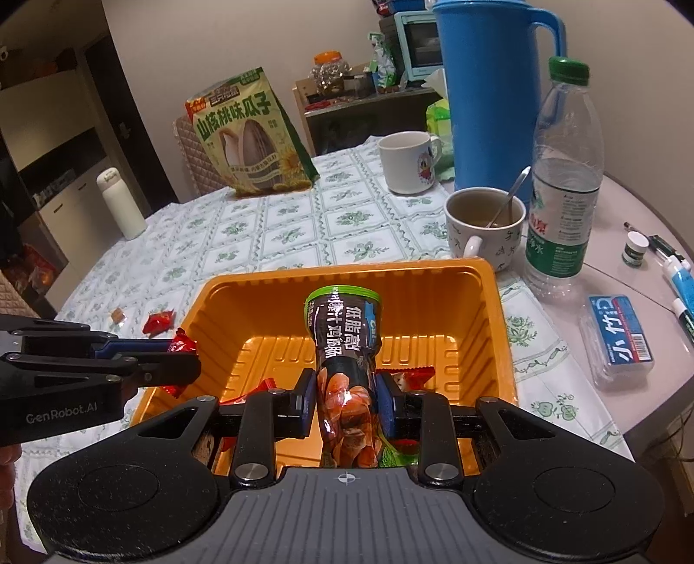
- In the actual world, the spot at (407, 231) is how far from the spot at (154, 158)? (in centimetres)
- 322.5cm
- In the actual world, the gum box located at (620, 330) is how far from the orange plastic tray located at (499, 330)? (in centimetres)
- 13.3cm
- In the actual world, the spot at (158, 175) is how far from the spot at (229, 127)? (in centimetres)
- 293.3cm
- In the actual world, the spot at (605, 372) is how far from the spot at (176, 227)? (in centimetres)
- 75.0cm
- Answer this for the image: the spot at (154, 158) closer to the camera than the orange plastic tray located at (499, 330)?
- No
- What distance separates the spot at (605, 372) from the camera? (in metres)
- 0.194m
